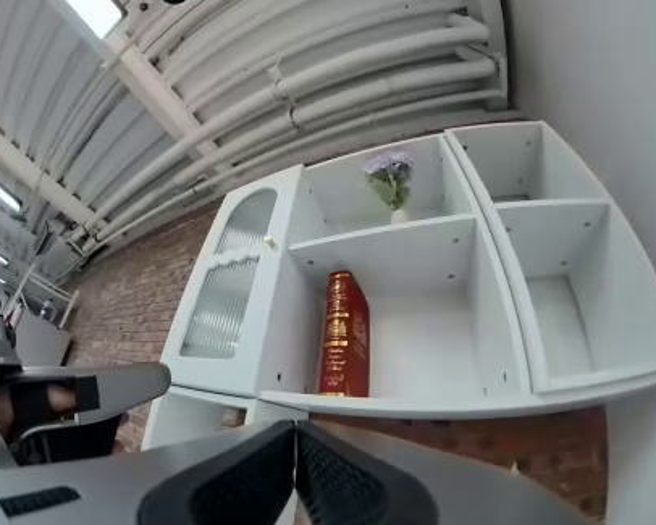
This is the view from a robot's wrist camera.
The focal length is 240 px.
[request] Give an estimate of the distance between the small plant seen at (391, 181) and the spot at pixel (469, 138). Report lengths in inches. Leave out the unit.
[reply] 9.8
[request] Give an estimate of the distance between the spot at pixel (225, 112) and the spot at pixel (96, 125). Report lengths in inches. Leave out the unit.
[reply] 57.9
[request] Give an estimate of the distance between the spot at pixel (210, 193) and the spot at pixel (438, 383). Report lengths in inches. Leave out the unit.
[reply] 70.2
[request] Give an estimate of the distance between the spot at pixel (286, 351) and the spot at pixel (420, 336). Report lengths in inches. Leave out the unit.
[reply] 12.6
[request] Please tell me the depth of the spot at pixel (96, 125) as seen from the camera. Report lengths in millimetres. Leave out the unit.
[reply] 1449
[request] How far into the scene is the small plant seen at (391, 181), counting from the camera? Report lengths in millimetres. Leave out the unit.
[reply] 610
